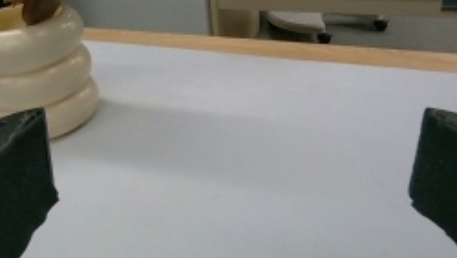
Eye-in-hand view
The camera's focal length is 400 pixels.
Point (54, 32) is 9.0 cm above the table.
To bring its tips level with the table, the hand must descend 12.5 cm.
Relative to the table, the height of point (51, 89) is 4.7 cm.
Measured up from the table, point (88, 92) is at 2.7 cm.
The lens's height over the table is 18.7 cm.
